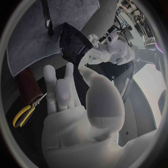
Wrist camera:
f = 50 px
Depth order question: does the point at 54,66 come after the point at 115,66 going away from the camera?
No.
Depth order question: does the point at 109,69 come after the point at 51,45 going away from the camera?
Yes.
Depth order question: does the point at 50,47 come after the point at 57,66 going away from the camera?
No.
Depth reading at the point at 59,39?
Somewhere near 151 mm.
